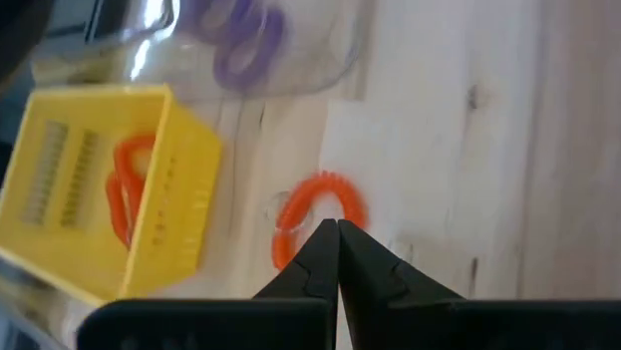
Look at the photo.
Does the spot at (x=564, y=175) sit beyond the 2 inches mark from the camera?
Yes.
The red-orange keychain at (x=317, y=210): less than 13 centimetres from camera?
No.
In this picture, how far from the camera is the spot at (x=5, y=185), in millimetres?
Close to 220 millimetres.
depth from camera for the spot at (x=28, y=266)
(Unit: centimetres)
About 19.1 centimetres from the camera.
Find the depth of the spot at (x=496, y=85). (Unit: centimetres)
About 14.6 centimetres.
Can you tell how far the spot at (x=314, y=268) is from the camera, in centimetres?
I'd estimate 7.0 centimetres.
